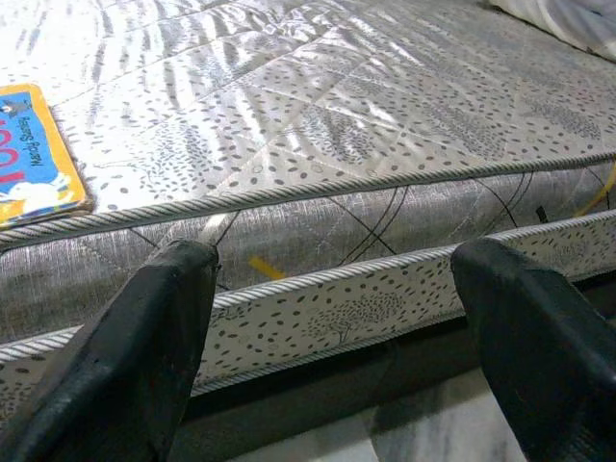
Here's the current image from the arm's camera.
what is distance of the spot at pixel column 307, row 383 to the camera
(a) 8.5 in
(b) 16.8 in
(b)
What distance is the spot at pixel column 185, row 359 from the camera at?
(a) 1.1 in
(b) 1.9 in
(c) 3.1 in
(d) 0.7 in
(c)
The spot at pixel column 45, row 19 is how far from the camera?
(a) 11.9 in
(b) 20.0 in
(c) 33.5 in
(b)
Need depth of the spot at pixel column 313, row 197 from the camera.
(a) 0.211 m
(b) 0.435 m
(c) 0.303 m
(c)
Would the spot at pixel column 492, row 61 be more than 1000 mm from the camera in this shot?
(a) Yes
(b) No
(b)
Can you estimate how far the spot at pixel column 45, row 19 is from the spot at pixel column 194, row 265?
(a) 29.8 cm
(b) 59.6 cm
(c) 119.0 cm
(b)
